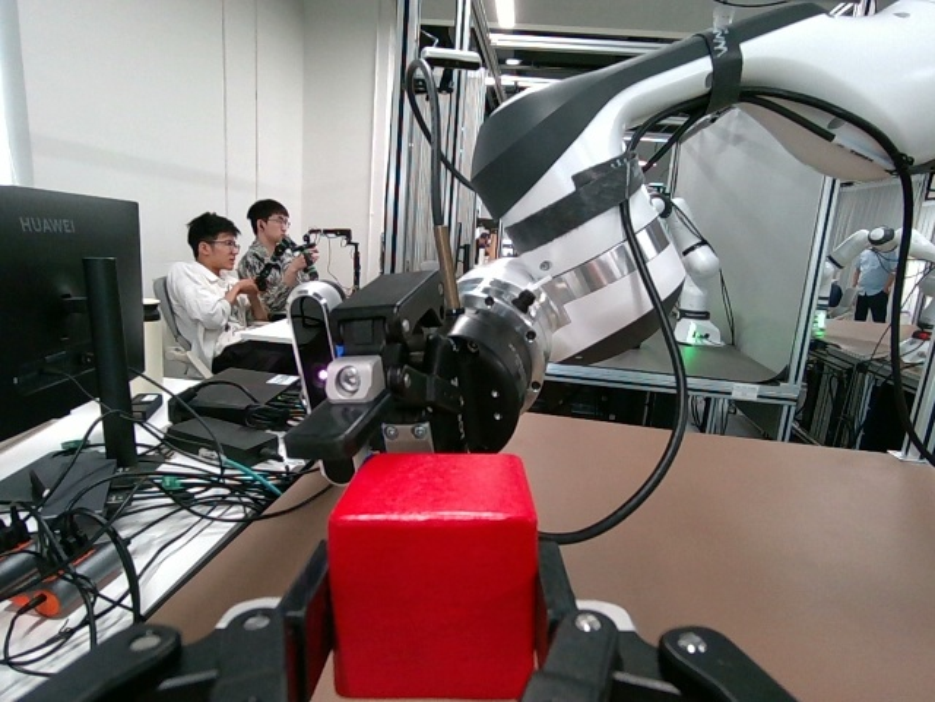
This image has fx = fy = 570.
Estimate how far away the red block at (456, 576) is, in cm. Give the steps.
Real size ≈ 5.0 cm
Endpoints: (329, 576), (535, 576)
Apparent size = 535 − 329 = 206 px
Distance from the camera = focal length × real size ÷ apparent size = 570 × 5.0 ÷ 206 = 13.8 cm
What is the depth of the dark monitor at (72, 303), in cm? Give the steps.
Real size ≈ 31.8 cm
Endpoints: (72, 195), (72, 408)
Apparent size = 408 − 195 = 213 px
Distance from the camera = focal length × real size ÷ apparent size = 570 × 31.8 ÷ 213 = 85.1 cm
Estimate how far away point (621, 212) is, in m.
0.33
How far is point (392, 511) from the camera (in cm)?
13.8
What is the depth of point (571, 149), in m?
0.33
